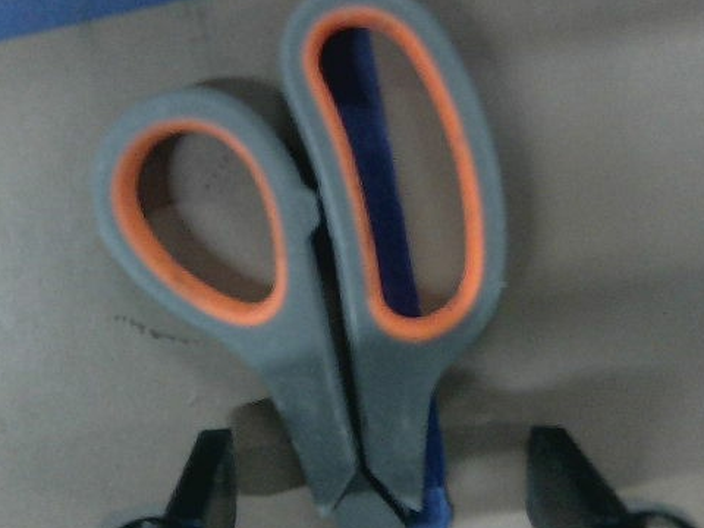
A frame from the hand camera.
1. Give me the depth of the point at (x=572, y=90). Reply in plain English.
The z-distance from the camera to the point at (x=572, y=90) is 140 millimetres.
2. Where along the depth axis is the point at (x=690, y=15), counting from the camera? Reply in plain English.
From the viewpoint of this photo, the point at (x=690, y=15) is 140 millimetres away.
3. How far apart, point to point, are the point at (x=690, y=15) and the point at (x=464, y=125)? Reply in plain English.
From the point at (x=690, y=15) to the point at (x=464, y=125) it is 51 millimetres.
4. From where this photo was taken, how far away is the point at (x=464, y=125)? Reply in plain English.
Looking through the camera, the point at (x=464, y=125) is about 135 millimetres away.
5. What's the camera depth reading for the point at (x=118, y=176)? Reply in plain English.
Looking through the camera, the point at (x=118, y=176) is about 134 millimetres away.
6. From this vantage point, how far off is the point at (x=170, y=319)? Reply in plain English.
The photo places the point at (x=170, y=319) at a depth of 146 millimetres.
